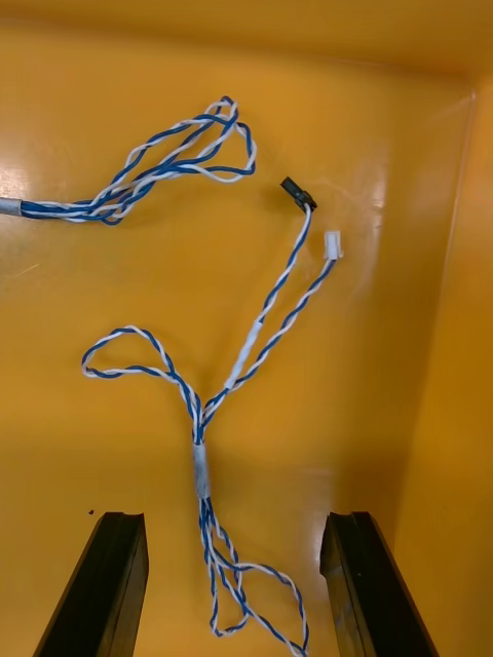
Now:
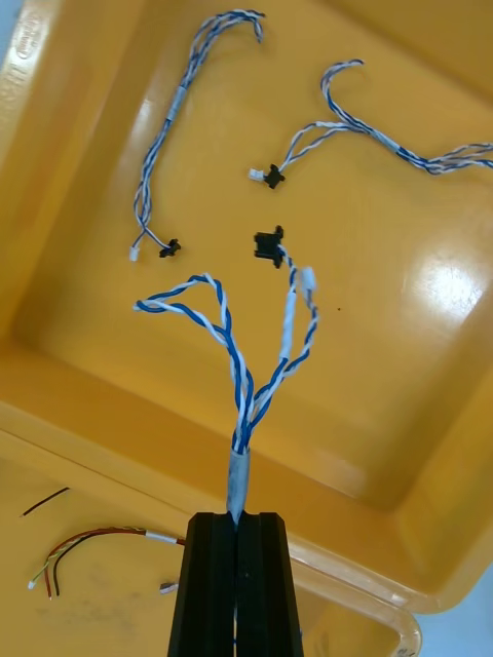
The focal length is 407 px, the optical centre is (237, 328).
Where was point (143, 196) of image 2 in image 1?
out of view
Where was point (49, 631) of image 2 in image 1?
out of view
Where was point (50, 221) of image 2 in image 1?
out of view
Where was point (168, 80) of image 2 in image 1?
out of view
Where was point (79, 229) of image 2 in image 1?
out of view
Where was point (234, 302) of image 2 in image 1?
out of view
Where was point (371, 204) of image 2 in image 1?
[38, 324]
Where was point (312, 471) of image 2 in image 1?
out of view
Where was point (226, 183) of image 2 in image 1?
out of view
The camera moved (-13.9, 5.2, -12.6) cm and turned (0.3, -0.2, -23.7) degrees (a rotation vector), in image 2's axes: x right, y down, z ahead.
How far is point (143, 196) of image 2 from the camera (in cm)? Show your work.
Same point in image 1: out of view, so can't triangulate
Depth by eye ≈ 24.7 cm
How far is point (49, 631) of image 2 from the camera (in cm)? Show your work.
Same point in image 1: out of view, so can't triangulate
Depth by eye ≈ 31.8 cm
